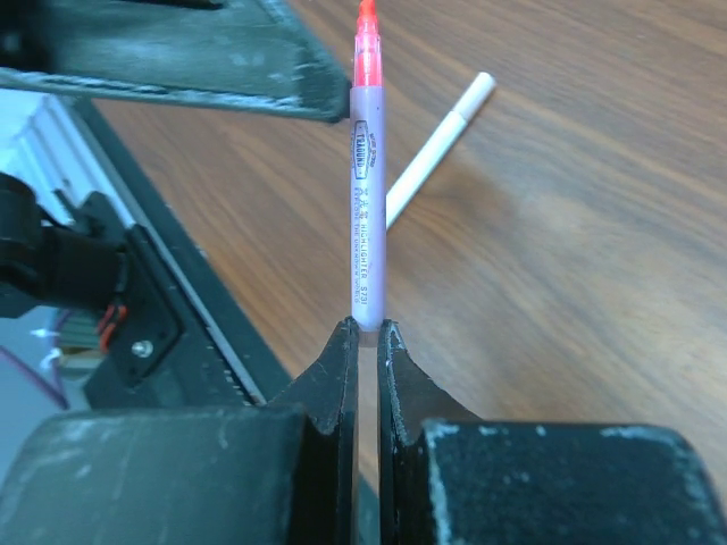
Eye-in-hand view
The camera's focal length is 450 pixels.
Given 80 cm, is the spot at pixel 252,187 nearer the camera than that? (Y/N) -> Y.
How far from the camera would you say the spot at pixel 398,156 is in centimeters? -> The depth is 30.1 cm.
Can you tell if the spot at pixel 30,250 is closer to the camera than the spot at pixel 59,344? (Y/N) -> Y.
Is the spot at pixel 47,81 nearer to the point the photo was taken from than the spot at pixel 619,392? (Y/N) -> Y.
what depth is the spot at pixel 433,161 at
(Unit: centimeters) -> I'd estimate 28.4 cm.
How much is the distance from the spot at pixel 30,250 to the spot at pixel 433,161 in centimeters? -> They're about 27.3 cm apart.
